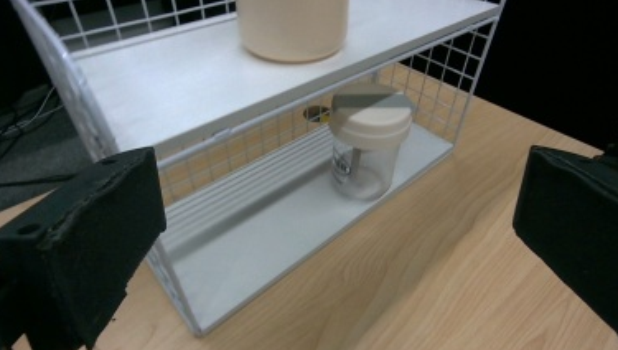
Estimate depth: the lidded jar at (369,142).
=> 33.8 cm
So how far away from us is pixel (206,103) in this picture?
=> 21.8 cm
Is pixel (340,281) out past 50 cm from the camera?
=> no
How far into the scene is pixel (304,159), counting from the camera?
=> 46.6 cm
